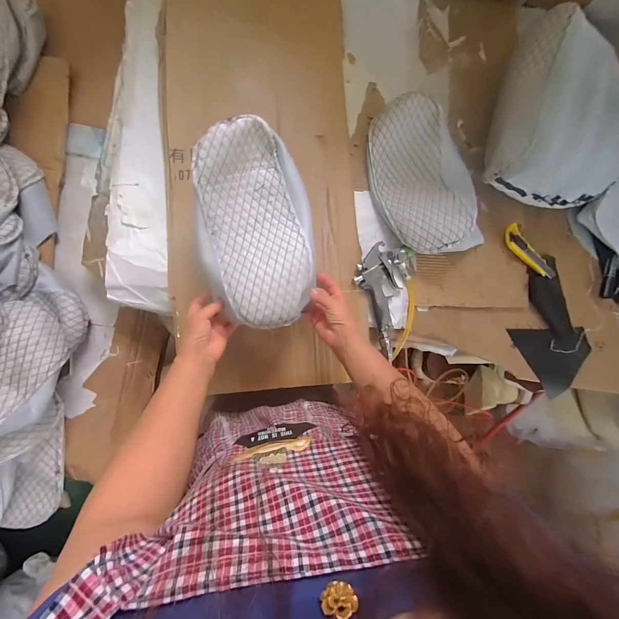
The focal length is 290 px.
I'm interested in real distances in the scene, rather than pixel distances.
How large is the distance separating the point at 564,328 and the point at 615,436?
867mm

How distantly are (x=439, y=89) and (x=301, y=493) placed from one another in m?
0.787

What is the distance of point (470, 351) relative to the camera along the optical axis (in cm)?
62.4

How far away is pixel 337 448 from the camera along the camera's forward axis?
286 mm

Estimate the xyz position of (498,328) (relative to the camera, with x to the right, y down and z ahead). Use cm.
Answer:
(40.0, 4.1, 62.0)

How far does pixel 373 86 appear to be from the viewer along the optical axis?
62.0 centimetres

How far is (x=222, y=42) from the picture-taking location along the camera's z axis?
1.981ft

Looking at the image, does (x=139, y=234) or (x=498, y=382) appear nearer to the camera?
(x=139, y=234)

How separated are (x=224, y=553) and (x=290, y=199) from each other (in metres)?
0.461

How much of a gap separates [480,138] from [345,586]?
826 mm

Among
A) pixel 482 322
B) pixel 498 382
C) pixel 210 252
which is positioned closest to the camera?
pixel 210 252

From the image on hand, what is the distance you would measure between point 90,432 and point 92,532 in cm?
45.3

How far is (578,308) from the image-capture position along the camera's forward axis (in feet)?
2.176

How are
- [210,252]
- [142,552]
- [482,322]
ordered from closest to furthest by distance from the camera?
[142,552] < [210,252] < [482,322]

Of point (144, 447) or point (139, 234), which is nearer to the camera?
point (144, 447)

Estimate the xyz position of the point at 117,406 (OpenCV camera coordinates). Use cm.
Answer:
(-41.9, 21.2, 63.8)

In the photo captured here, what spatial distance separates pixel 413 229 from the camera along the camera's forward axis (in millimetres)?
551

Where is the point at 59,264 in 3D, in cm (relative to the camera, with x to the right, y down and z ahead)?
(-53.4, -9.7, 62.6)

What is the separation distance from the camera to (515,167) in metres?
0.518

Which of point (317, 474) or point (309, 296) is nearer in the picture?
point (317, 474)

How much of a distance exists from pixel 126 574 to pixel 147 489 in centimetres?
15.3

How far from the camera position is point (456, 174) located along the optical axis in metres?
0.596

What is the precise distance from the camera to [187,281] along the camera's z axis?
1.809 ft
